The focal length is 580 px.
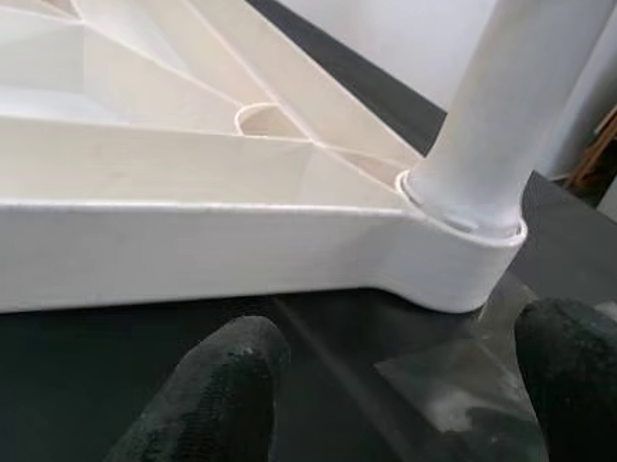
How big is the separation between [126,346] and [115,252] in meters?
0.027

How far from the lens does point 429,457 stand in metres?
0.166

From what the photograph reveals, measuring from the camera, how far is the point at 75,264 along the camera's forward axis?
0.165 meters

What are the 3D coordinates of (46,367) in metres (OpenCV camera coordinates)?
(-0.068, 0.036, 0.157)

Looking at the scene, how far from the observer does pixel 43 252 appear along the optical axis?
15.9cm

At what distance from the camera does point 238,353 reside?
0.085 m

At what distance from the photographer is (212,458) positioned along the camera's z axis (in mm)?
66

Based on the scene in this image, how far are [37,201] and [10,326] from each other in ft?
0.133

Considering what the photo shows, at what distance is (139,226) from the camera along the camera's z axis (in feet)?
0.551

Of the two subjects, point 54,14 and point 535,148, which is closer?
point 535,148

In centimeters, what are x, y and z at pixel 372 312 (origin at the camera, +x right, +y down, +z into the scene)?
(2.5, 3.1, 22.1)

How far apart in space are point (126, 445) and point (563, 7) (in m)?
0.175

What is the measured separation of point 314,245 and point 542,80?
9.4 centimetres

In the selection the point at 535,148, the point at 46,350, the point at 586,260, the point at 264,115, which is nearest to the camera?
the point at 46,350

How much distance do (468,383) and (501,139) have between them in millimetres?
87

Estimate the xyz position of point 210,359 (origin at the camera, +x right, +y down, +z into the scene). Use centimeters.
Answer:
(-1.4, 1.8, 8.3)

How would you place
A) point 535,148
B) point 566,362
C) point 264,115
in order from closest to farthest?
point 566,362 < point 535,148 < point 264,115

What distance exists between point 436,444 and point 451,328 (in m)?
0.065

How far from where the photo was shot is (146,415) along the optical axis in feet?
0.234

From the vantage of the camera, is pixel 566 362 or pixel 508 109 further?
pixel 508 109

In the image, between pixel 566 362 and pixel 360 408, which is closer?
pixel 566 362

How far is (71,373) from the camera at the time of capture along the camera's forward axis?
0.515 feet

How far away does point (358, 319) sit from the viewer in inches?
8.48
